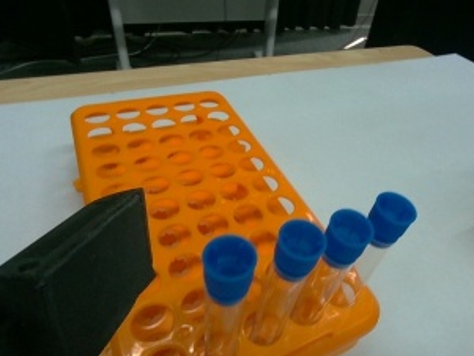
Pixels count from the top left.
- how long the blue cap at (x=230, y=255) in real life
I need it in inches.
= 0.8
